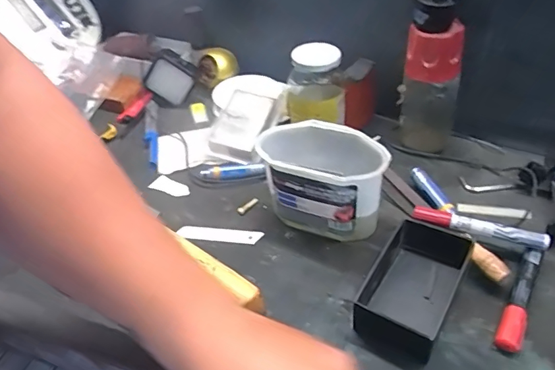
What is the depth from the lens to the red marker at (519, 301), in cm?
44.1
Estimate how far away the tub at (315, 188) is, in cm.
52.1
